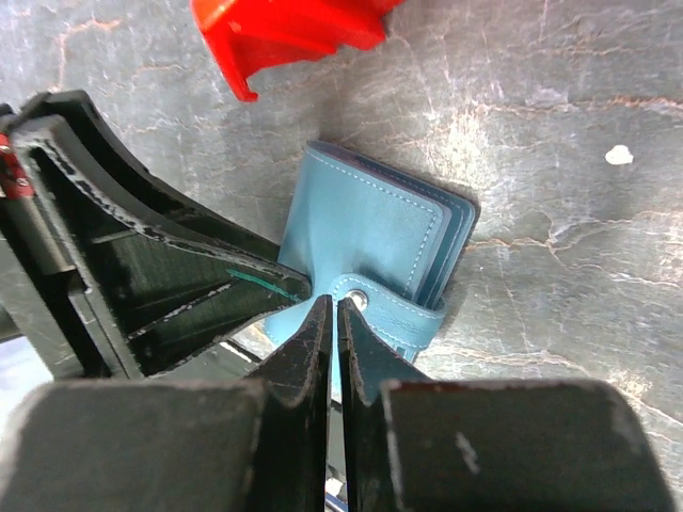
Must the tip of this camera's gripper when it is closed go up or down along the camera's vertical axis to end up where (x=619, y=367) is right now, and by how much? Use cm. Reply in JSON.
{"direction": "down", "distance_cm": 2.2}

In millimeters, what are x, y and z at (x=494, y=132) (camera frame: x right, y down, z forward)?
(57, -46, 153)

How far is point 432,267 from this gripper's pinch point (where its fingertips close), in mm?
42

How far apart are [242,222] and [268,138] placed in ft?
0.170

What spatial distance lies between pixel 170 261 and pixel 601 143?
0.518ft

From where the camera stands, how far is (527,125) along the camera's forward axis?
0.146 metres

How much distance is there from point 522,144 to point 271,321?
0.144 m

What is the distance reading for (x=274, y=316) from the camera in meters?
0.218

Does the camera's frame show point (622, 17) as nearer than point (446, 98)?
Yes

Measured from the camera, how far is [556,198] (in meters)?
0.147

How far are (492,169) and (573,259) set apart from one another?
0.143 ft

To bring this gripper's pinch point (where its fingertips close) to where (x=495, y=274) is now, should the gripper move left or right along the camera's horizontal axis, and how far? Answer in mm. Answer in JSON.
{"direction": "right", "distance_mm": 64}

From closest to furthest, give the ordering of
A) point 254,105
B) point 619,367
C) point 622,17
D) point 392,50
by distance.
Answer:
point 622,17 < point 619,367 < point 392,50 < point 254,105

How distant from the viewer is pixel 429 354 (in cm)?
19.0

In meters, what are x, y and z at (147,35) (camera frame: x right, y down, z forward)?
(-0.115, -0.133, 0.249)

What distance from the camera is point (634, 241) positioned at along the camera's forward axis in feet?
0.448

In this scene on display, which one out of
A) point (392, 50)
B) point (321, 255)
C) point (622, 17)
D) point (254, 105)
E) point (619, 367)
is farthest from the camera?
point (254, 105)

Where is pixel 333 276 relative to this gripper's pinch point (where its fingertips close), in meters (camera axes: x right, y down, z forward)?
(-0.001, -0.009, 0.039)

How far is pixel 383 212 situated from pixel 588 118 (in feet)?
0.250

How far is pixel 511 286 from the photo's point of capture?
16.2 cm

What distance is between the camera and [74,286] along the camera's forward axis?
14.2cm

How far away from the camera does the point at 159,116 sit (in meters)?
0.260

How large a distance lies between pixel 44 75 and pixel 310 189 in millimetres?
289

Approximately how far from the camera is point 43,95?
156 mm

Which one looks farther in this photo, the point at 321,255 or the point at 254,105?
the point at 254,105

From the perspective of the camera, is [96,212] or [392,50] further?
[392,50]

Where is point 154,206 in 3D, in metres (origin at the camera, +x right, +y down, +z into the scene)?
(-0.081, -0.022, 0.181)
